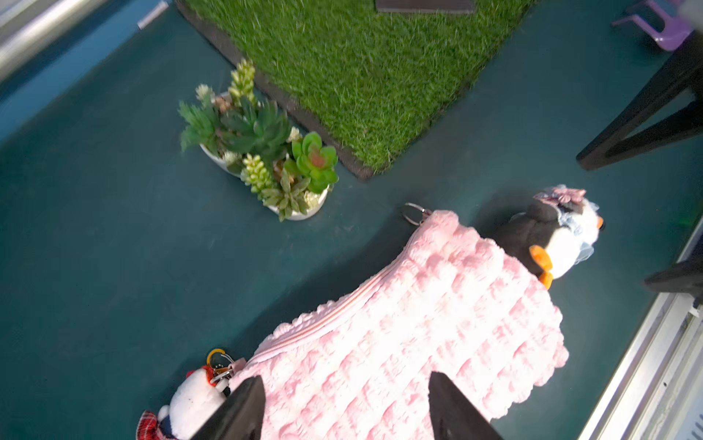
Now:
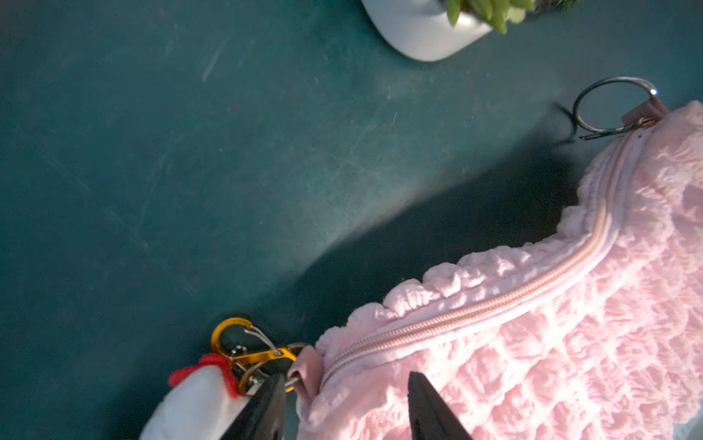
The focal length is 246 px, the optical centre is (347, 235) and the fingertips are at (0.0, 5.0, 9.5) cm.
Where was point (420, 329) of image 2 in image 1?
[280, 343]
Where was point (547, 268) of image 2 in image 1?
[334, 308]
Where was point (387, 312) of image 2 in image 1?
[272, 337]
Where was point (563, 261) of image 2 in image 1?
[341, 304]
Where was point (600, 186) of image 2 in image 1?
[397, 259]
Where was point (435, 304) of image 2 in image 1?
[291, 331]
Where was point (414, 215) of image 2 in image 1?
[309, 289]
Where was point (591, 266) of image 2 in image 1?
[361, 304]
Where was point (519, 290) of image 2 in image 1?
[322, 320]
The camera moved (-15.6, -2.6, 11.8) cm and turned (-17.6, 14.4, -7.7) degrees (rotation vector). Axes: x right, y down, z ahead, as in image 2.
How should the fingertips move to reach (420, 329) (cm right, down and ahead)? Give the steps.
Same point in image 1: (280, 343)
Lens distortion: small
Corrected for the turn = (280, 343) rotated by (17.6, -14.4, 7.7) degrees = (206, 254)
Shift in x = 206 − 420 = -214 px
Pixels from centre = 206 − 347 = -141 px
Depth = (focal length × move right − pixels from centre × move ahead) / shift = (246 × (-15.6) − (-141) × 11.8) / (-214) = (-3837.6 − (-1663.8)) / (-214) = -2173.8 / (-214) = 10.2 cm
Right of the camera ≈ 3.0 cm
Down from the camera ≈ 3.6 cm
From the fingertips = (right, down, depth) − fingertips = (3.0, 3.6, 10.2) − (0.0, 5.0, 9.5) = (3.0, -1.4, 0.7) cm
Is that point where the fingertips would close? maybe
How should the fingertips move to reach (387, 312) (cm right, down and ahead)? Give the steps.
Same point in image 1: (272, 337)
Lens distortion: small
Corrected for the turn = (272, 337) rotated by (17.6, -14.4, 7.7) degrees = (197, 247)
Shift in x = 197 − 387 = -190 px
Pixels from centre = 197 − 347 = -150 px
Depth = (focal length × move right − pixels from centre × move ahead) / shift = (246 × (-15.6) − (-150) × 11.8) / (-190) = (-3837.6 − (-1770)) / (-190) = -2067.6 / (-190) = 10.9 cm
Right of the camera ≈ 1.8 cm
Down from the camera ≈ 3.2 cm
From the fingertips = (right, down, depth) − fingertips = (1.8, 3.2, 10.9) − (0.0, 5.0, 9.5) = (1.8, -1.8, 1.4) cm
Is that point where the fingertips would close? no
